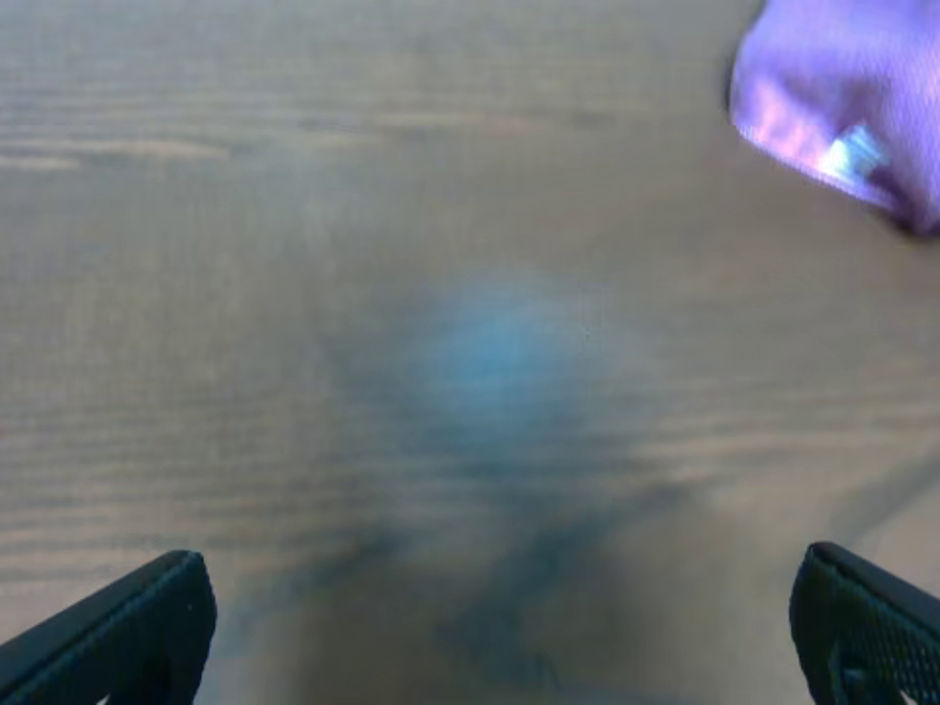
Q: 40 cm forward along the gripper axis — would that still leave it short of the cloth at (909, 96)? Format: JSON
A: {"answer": false}
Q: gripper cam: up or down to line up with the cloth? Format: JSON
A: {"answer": "up"}
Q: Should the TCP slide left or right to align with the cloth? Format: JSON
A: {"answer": "right"}
